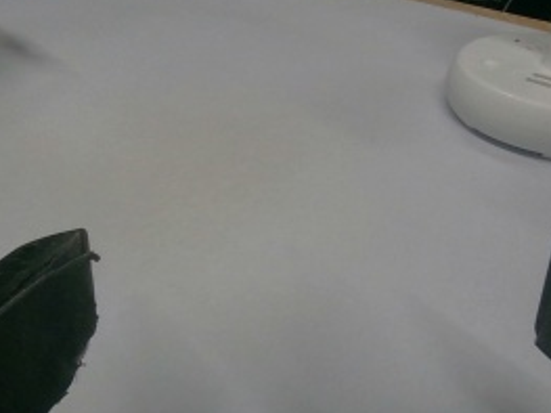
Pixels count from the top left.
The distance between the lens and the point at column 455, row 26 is 406 mm.
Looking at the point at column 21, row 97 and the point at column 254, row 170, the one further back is the point at column 21, row 97.
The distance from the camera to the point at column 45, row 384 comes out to 69 mm.
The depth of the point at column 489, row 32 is 393 mm.
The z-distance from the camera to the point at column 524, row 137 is 235 mm.
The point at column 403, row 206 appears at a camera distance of 211 mm.
